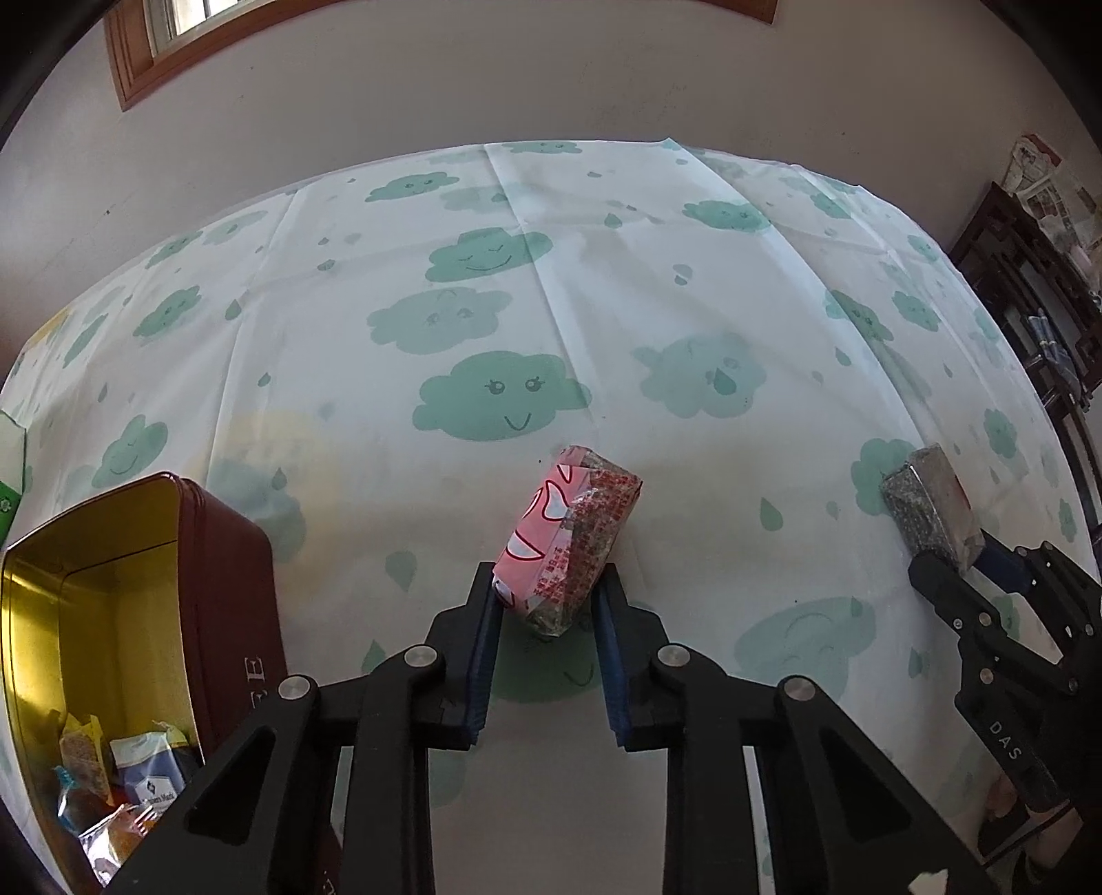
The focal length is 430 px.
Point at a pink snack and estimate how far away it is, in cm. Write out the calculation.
Location: (552, 557)
Edge pixels: (521, 614), (608, 461)
Apparent size = √((608 - 521)² + (614 - 461)²) = 176 px
Actual size ≈ 4.7 cm
Depth = focal length · actual size / apparent size = 430 · 4.7 / 176 = 11.5 cm
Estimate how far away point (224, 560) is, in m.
0.099
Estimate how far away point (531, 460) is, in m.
0.153
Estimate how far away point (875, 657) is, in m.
0.121
